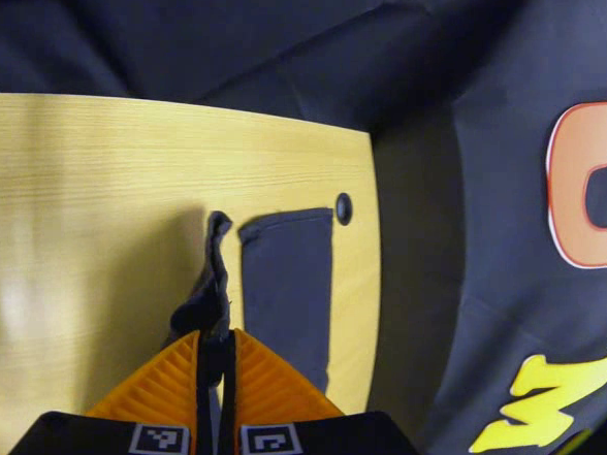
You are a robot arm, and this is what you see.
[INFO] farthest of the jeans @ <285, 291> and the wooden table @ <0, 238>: The jeans
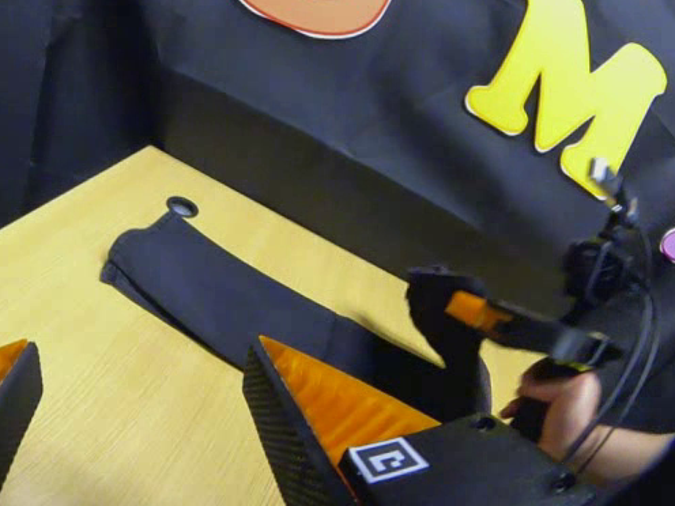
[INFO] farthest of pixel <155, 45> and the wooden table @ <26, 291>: Pixel <155, 45>
